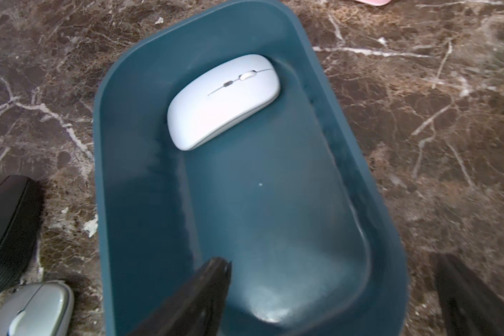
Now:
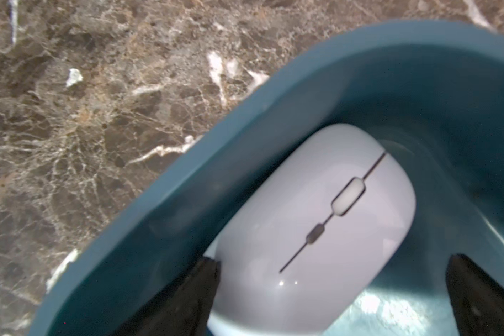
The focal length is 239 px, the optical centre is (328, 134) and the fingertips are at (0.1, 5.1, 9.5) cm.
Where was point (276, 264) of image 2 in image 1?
[207, 92]
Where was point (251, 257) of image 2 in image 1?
[197, 88]
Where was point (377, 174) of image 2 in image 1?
[263, 72]
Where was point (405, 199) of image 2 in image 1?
[273, 85]
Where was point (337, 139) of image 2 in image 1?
[253, 57]
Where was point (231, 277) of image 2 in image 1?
[185, 93]
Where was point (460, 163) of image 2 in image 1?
[306, 85]
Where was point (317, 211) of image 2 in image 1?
[232, 76]
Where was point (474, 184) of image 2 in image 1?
[310, 97]
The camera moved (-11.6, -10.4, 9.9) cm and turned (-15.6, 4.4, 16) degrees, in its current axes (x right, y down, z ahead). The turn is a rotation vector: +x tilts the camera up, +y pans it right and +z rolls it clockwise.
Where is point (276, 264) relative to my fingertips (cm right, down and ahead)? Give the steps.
Match in image 1: (207, 92)
Lens distortion: small
Corrected for the turn = (207, 92) rotated by (15.6, -4.4, -16) degrees = (156, 61)
Parallax in y = 61 − 264 = -203 px
Pixels from centre = 61 − 134 = -73 px
Depth = (focal length × move down − pixels from centre × move ahead) / parallax = (239 × (-10.4) − (-73) × 9.9) / (-203) = (-2485.6 − (-722.7)) / (-203) = -1762.9 / (-203) = 8.7 cm
Right of the camera ≈ -1.9 cm
Down from the camera ≈ 4.4 cm
Offset = (right, down, depth) − fingertips = (-1.9, 4.4, 8.7) − (0.1, 5.1, 9.5) = (-2.0, -0.7, -0.8) cm
Between the fingers? yes
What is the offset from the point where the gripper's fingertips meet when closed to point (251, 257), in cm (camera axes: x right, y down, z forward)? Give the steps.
Match in image 1: (197, 88)
Lens distortion: small, but non-square pixels can throw off triangulation
Depth ≈ 9.4 cm
Right of the camera ≈ -3.0 cm
Down from the camera ≈ 4.5 cm
Offset = (right, down, depth) − fingertips = (-3.0, 4.5, 9.4) − (0.1, 5.1, 9.5) = (-3.1, -0.6, -0.1) cm
Between the fingers? maybe
